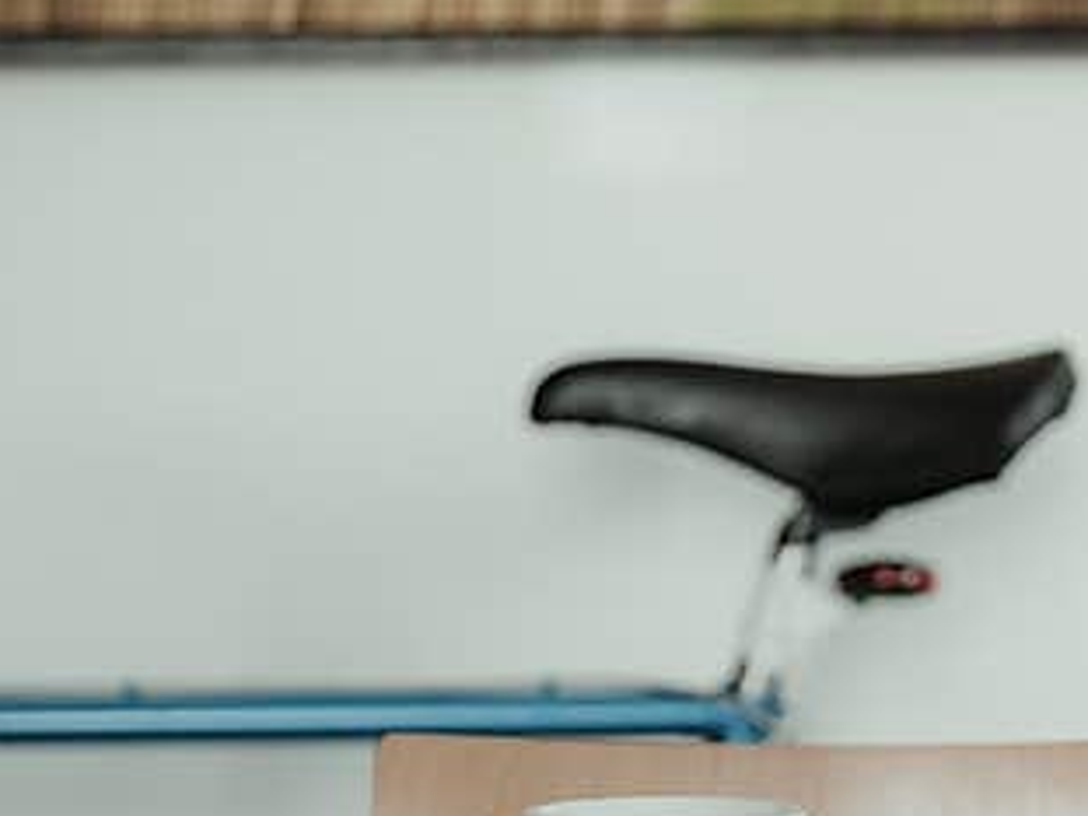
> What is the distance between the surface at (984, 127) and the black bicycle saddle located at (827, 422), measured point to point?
0.33 meters.
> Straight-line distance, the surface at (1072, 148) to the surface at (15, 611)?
0.70 meters.
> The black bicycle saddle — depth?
1.99 meters.
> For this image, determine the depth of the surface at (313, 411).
2.23 meters.
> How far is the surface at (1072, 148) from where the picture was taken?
2.22 meters.
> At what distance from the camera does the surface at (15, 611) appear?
2.24 meters.
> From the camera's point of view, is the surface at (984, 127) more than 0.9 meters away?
Yes.
